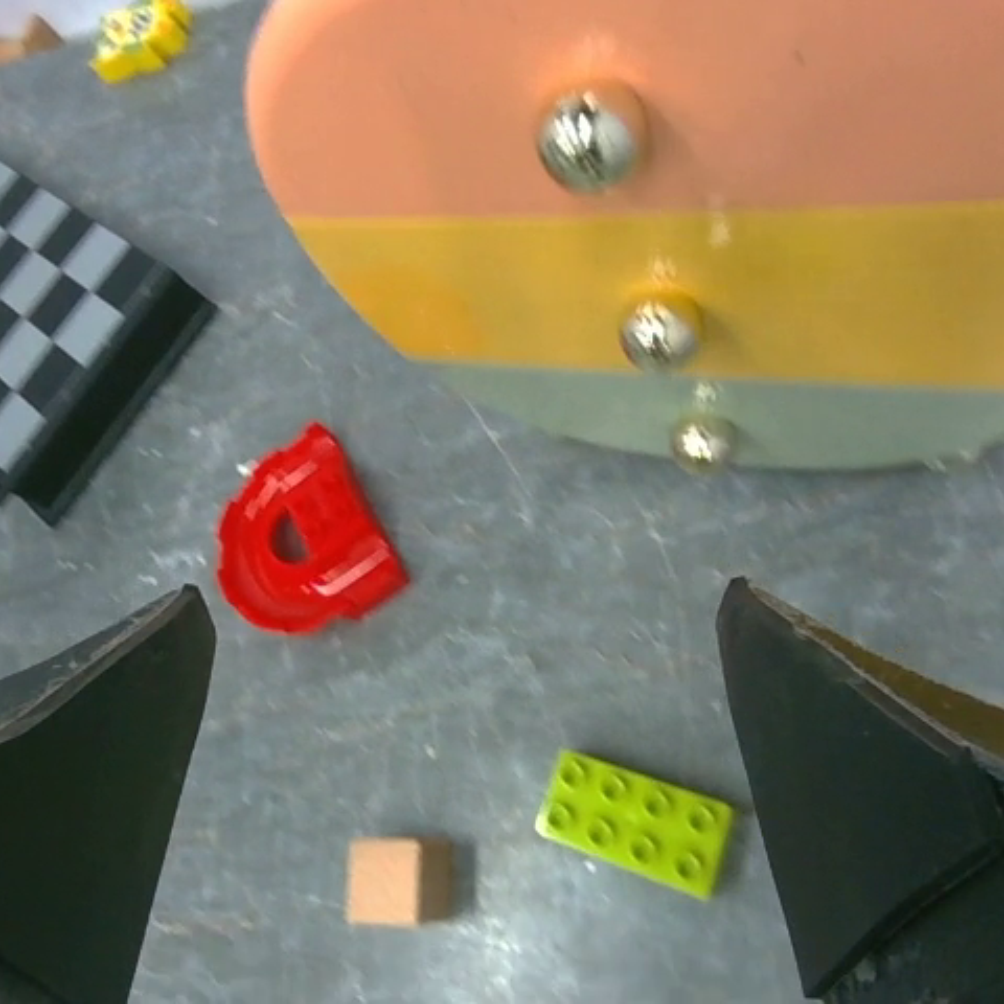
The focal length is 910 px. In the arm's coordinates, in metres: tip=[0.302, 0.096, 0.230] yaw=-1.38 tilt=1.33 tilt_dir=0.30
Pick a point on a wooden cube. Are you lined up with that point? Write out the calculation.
Wooden cube: pixel (400, 866)
Spot straight below the gripper: (698, 770)
Error right in the picture ≈ -0.107 m
Error up in the picture ≈ -0.033 m
Picture right, in the arm's axes = (cos(yaw), sin(yaw)) = (cos(-1.38), sin(-1.38)) = (0.190, -0.982)
Picture up, in the arm's axes = (-sin(yaw), cos(yaw)) = (0.982, 0.190)
Move = error right · picture right + error up · picture up = -0.107 · (0.190, -0.982) + (-0.033) · (0.982, 0.190) = (-0.053, 0.099) m
Target = tip + move = (0.302, 0.096) + (-0.053, 0.099) = (0.249, 0.195) m
Distance to move = √((-0.053)² + 0.099²) = 0.112 m
Lined up (within 0.02 m)? 0.112 ≥ 0.02, so no
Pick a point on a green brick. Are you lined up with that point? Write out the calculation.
Green brick: pixel (615, 814)
Spot straight below the gripper: (698, 770)
Error right in the picture ≈ -0.028 m
Error up in the picture ≈ -0.016 m
Picture right, in the arm's axes = (cos(yaw), sin(yaw)) = (cos(-1.38), sin(-1.38)) = (0.190, -0.982)
Picture up, in the arm's axes = (-sin(yaw), cos(yaw)) = (0.982, 0.190)
Move = error right · picture right + error up · picture up = -0.028 · (0.190, -0.982) + (-0.016) · (0.982, 0.190) = (-0.021, 0.024) m
Target = tip + move = (0.302, 0.096) + (-0.021, 0.024) = (0.281, 0.120) m
Distance to move = √((-0.021)² + 0.024²) = 0.032 m
Lined up (within 0.02 m)? 0.032 ≥ 0.02, so no
